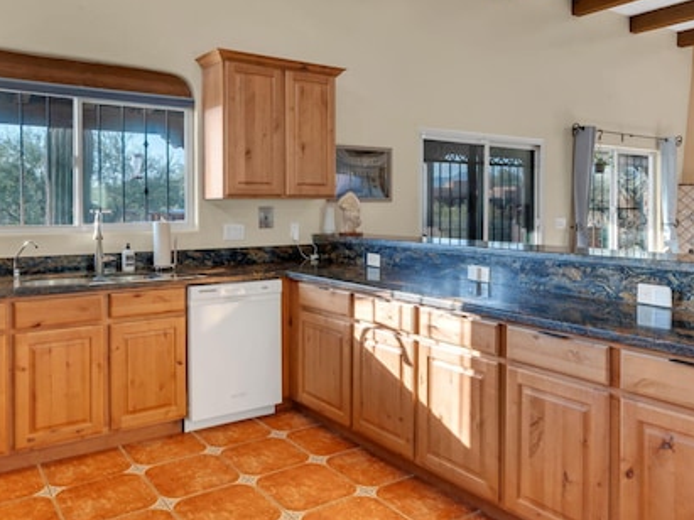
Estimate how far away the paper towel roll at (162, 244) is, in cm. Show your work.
Opposite edges: (160, 218), (162, 270)
Actual size ~ 32.1 cm
Size in pixels = sqrt((162 - 160)**2 + (270 - 218)**2) = 52 px
Focal length ~ 600 px
Distance = focal length * actual size / size in pixels = 600 * 32.1 / 52 = 370.4 cm
